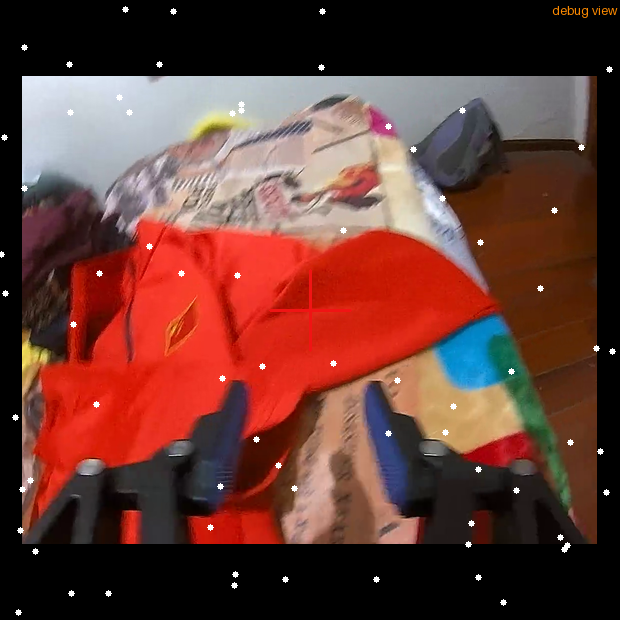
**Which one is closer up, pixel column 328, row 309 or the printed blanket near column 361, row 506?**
The printed blanket near column 361, row 506.

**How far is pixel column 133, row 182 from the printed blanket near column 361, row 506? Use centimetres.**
80 centimeters.

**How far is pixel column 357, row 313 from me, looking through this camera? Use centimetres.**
23 centimeters.

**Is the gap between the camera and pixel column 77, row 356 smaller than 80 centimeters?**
Yes.

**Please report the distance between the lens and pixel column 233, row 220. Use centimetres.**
43 centimeters.

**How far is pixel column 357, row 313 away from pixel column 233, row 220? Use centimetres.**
28 centimeters.

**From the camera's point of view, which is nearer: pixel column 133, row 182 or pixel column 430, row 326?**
Pixel column 430, row 326.

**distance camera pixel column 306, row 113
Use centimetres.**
63 centimeters.

